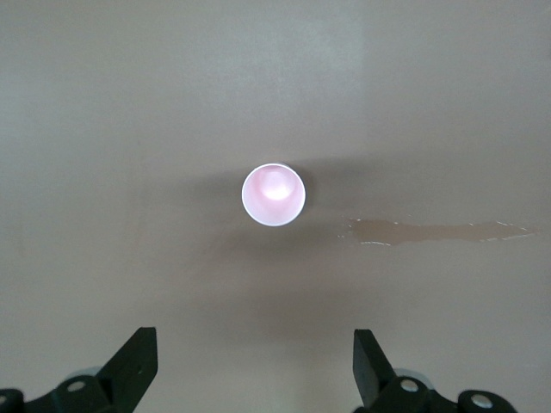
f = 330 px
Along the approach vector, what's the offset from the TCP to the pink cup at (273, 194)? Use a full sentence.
For the fingertips to be even with the pink cup at (273, 194), the arm must advance 30.8 cm.

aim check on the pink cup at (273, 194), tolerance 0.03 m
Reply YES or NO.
NO

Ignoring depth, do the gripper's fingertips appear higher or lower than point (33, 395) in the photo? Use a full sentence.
The gripper's fingertips are higher in the photo.

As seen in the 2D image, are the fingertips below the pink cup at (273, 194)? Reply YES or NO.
YES.

